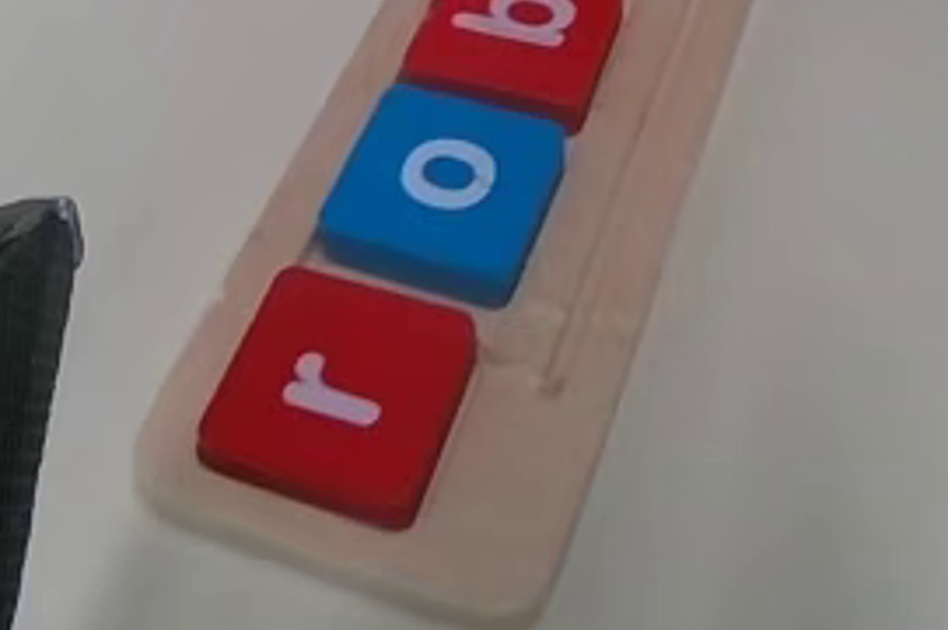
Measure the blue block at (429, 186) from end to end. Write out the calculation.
Physical size ≈ 3.1 cm
Opposite edges: (347, 159), (539, 223)
Size in pixels = √((539 - 347)² + (223 - 159)²) = 202 px
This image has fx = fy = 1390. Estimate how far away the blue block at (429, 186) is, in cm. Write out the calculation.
Distance = focal length · physical size / size in pixels = 1390 · 3.1 / 202 = 21.3 cm
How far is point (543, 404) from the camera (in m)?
0.187
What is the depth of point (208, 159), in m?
0.224
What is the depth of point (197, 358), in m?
0.195
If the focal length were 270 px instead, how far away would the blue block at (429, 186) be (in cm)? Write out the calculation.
Distance = focal length · physical size / size in pixels = 270 · 3.1 / 202 = 4.1 cm
